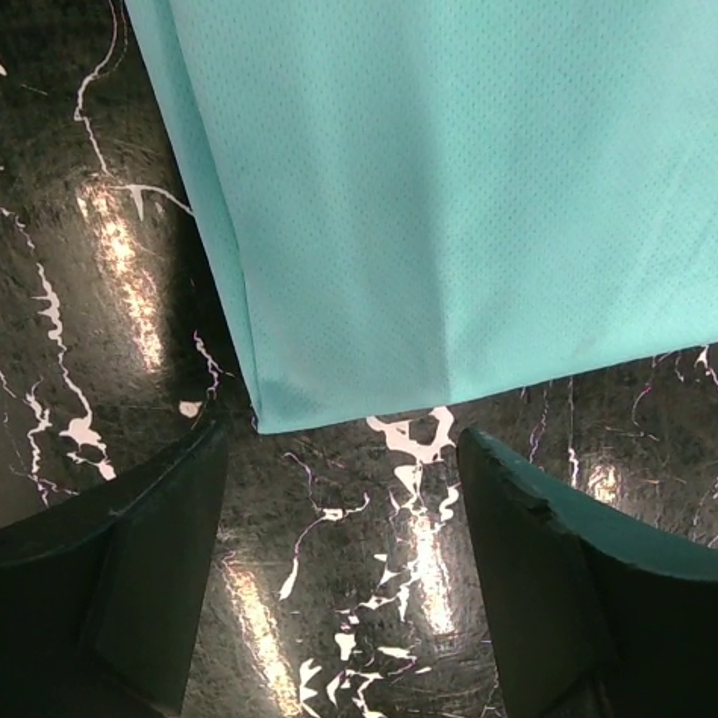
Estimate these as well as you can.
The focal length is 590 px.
The lateral shift required before the jaws line up with the mint-teal t-shirt @ [471, 197] is 0.030 m to the right.
For the fingertips to be even with the mint-teal t-shirt @ [471, 197], the arm must advance 0.039 m.
